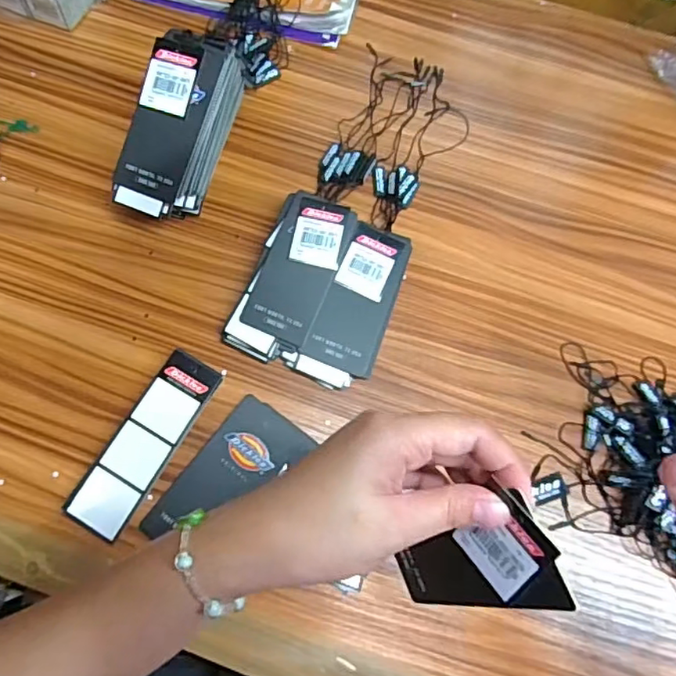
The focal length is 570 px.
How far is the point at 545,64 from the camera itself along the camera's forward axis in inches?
20.50

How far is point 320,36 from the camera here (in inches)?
19.49

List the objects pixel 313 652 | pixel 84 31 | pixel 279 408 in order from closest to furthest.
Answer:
pixel 313 652 < pixel 279 408 < pixel 84 31

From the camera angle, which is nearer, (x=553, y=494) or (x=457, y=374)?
(x=553, y=494)

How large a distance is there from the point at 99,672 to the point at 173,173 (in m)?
0.296

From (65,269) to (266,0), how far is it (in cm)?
29.9

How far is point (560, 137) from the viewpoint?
50.1cm

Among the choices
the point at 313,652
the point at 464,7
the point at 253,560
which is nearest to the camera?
the point at 253,560

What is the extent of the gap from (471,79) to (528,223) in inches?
5.79

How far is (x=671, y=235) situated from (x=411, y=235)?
8.40 inches

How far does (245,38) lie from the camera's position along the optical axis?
1.545 ft

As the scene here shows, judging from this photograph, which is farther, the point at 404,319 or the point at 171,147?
the point at 404,319

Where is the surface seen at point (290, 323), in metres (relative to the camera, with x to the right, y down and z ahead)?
(-0.034, -0.011, 0.407)

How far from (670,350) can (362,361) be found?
0.233m

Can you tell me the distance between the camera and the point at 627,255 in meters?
0.474

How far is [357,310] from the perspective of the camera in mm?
418

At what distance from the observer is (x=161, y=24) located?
0.485 metres

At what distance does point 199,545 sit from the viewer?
247 millimetres

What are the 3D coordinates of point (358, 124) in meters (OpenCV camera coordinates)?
(0.017, -0.182, 0.477)

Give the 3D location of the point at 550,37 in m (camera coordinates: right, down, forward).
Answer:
(0.200, -0.284, 0.538)

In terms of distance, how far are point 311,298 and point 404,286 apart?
0.244ft

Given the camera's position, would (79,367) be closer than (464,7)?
Yes

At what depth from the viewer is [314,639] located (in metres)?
0.363
